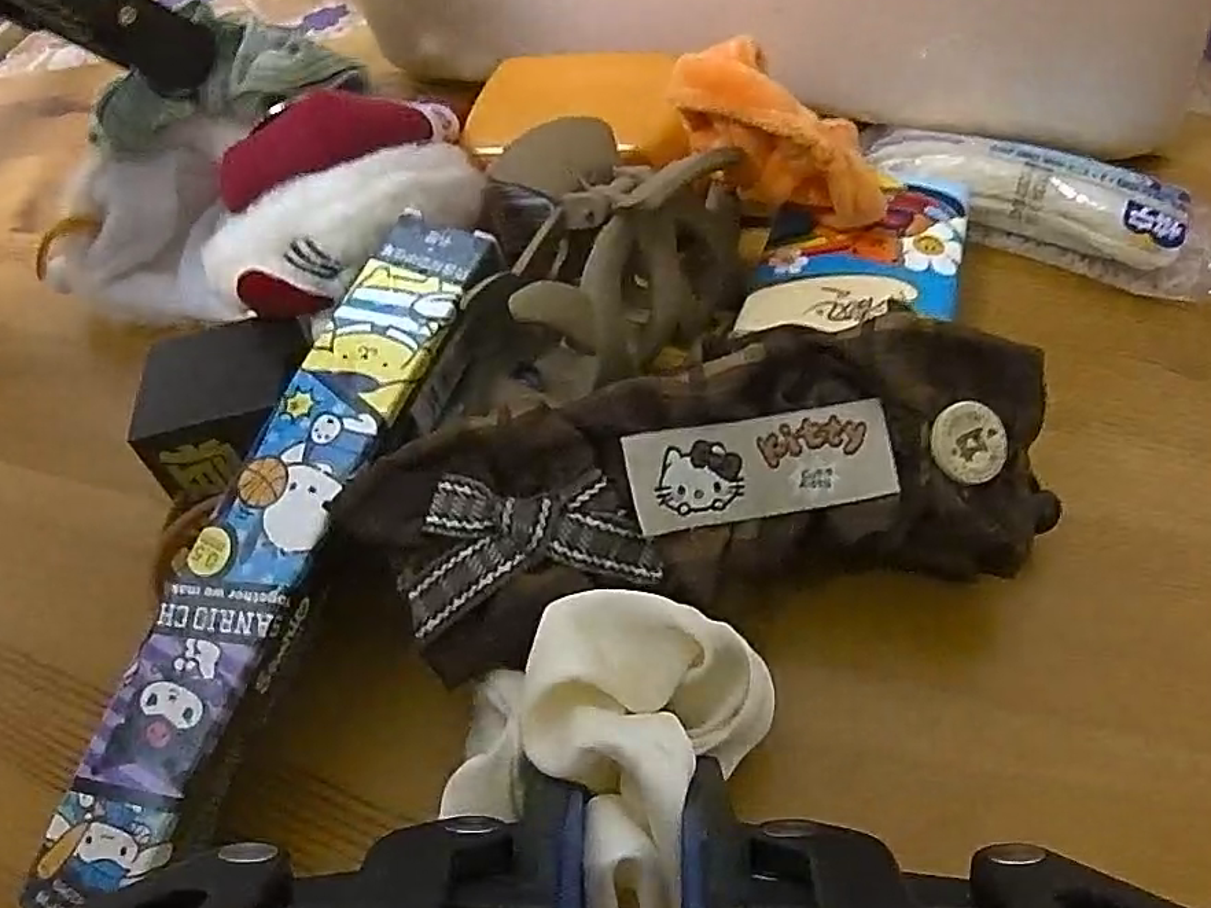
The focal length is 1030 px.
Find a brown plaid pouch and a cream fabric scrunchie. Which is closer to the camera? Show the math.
Brown plaid pouch: at (751, 464), depth: about 17.4 cm
Cream fabric scrunchie: at (641, 698), depth: about 11.8 cm
Comparison: 11.8 < 17.4
Closer: cream fabric scrunchie
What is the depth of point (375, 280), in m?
0.193
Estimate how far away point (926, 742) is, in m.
0.175
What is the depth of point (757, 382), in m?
0.172
